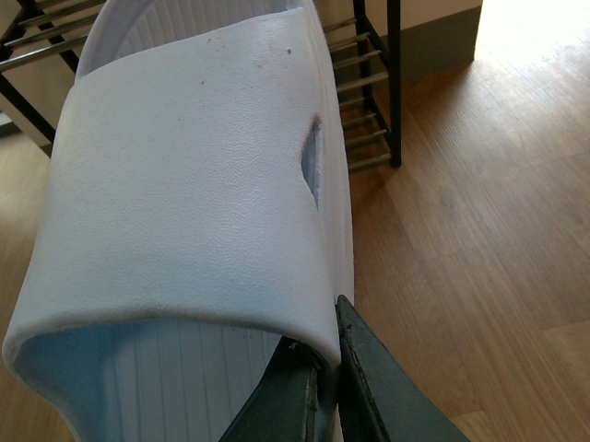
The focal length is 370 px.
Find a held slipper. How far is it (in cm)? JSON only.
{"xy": [184, 184], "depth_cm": 7.9}
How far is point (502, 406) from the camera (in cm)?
45.7
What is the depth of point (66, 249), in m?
0.08
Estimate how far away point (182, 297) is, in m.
0.07
